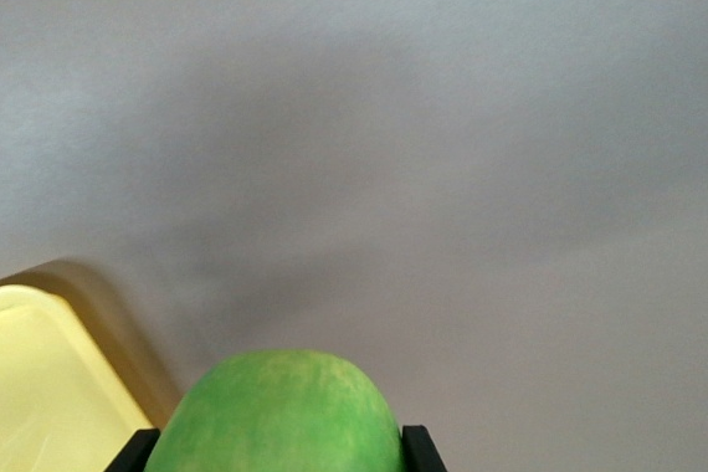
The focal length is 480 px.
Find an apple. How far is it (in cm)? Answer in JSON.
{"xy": [276, 466], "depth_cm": 10.6}
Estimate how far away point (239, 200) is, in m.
0.303
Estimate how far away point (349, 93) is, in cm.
26.8
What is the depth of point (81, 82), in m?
0.277
